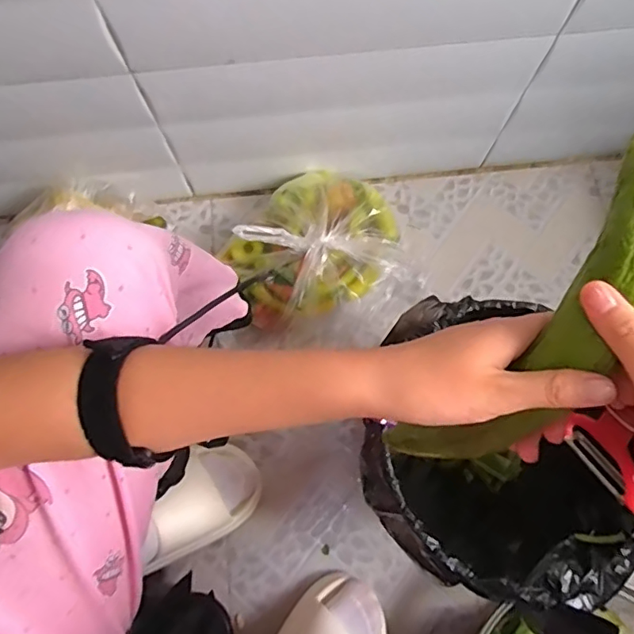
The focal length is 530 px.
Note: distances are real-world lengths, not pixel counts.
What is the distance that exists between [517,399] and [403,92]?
20.48 inches

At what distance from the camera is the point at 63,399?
287 millimetres

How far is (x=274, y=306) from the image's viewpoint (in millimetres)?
708

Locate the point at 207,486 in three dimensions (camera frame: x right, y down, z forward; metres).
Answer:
(-0.128, 0.193, 0.646)

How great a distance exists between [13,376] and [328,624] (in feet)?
1.597

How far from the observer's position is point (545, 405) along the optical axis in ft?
0.905

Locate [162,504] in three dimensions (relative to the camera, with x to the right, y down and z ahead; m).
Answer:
(-0.169, 0.200, 0.608)

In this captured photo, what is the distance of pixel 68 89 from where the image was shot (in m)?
0.546

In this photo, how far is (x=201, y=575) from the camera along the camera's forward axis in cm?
68.4

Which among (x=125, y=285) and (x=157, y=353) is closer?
(x=157, y=353)

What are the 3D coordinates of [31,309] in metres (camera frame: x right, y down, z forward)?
(-0.179, -0.007, 0.333)

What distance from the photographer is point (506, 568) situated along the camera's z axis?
45.8 centimetres

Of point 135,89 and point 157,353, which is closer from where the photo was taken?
point 157,353

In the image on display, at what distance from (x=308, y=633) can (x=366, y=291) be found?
1.327 ft

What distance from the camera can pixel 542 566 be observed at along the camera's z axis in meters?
0.454

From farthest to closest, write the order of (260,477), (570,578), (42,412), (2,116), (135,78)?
1. (260,477)
2. (2,116)
3. (135,78)
4. (570,578)
5. (42,412)

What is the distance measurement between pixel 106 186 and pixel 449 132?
47.5 cm

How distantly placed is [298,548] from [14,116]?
617 mm

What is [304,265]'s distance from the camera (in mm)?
676

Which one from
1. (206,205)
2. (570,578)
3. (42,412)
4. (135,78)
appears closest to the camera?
(42,412)

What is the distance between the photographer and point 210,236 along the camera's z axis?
79.7 centimetres

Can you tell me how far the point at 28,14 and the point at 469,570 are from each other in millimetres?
654

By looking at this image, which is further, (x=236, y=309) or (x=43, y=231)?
(x=236, y=309)
